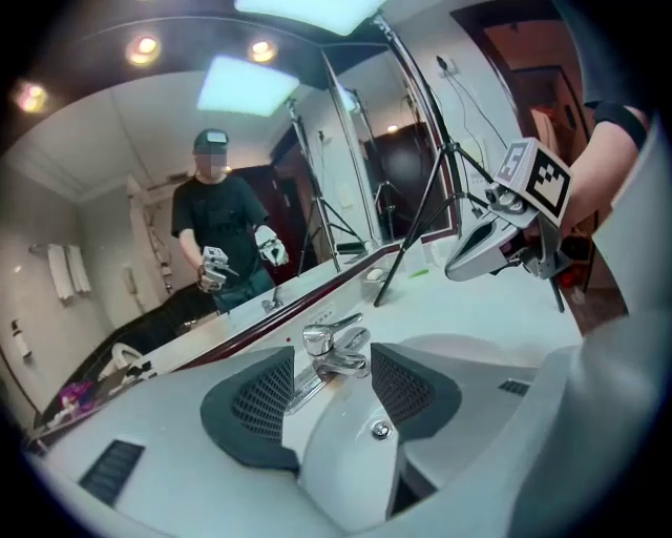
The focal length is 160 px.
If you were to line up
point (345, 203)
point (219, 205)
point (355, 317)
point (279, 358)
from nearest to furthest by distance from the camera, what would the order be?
point (279, 358)
point (355, 317)
point (219, 205)
point (345, 203)

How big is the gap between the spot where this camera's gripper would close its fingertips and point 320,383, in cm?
24.3

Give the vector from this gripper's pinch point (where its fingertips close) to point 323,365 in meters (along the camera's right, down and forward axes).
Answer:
(-0.027, 0.128, 0.154)

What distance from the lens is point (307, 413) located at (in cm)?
21.7

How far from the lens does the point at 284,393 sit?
0.235 ft

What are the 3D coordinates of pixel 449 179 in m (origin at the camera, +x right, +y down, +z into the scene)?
(0.512, -0.390, 0.558)

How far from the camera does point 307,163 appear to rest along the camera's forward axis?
70.0cm

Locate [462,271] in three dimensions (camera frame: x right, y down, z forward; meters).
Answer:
(0.157, 0.006, 0.164)

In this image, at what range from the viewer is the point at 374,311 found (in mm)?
463

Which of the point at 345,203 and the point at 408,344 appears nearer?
the point at 408,344

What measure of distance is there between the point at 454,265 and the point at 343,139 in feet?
3.48

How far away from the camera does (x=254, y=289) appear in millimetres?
923

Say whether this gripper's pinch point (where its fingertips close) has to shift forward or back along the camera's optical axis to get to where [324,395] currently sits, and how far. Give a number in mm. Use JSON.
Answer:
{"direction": "forward", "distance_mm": 138}

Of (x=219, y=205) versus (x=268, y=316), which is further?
(x=219, y=205)

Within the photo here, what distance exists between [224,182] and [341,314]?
0.99 metres

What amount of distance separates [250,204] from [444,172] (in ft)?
3.48

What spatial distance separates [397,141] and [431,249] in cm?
61.4

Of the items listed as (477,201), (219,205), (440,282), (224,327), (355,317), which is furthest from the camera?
(219,205)

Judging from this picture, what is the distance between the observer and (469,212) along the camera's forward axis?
0.54m

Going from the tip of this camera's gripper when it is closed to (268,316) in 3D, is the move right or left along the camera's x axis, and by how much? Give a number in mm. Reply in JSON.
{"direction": "left", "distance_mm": 151}

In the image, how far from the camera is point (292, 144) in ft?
4.56

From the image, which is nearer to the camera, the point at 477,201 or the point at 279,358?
the point at 279,358

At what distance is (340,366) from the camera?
0.25 meters

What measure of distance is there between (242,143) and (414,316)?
6.588 ft

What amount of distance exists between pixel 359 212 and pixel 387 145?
430 mm

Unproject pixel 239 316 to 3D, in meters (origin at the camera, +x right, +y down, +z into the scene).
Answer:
(-0.441, 0.233, 0.659)

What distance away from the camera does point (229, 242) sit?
0.81m
